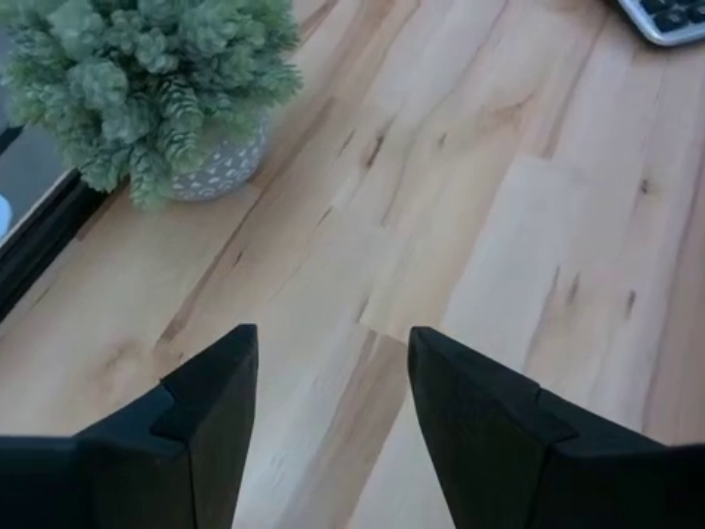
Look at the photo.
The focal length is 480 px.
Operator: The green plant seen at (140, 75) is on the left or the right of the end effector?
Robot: Confirmed: left.
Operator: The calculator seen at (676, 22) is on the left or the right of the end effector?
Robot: Confirmed: right.
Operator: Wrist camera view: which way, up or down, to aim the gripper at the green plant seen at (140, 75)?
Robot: Up from the camera's view.
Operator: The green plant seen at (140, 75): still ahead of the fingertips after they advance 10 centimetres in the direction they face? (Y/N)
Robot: Y
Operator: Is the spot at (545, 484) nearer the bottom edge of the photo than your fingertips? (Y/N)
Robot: Y.
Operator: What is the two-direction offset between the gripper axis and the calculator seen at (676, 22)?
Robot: You'd move 24.8 centimetres to the right and 10.3 centimetres up.
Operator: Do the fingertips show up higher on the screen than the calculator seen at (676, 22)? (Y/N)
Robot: N.
